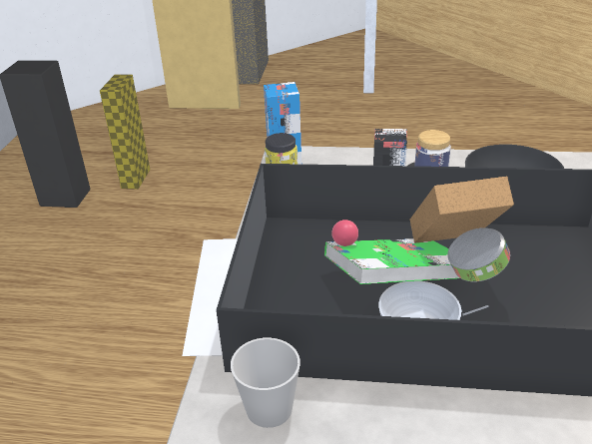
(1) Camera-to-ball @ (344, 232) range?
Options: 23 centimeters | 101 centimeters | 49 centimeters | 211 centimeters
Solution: 101 centimeters
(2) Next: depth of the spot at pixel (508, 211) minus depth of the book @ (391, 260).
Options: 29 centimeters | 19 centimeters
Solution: 19 centimeters
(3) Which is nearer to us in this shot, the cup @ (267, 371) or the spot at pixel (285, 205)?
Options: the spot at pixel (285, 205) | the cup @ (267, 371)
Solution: the cup @ (267, 371)
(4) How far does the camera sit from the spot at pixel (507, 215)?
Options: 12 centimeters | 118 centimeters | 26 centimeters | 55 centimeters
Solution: 118 centimeters
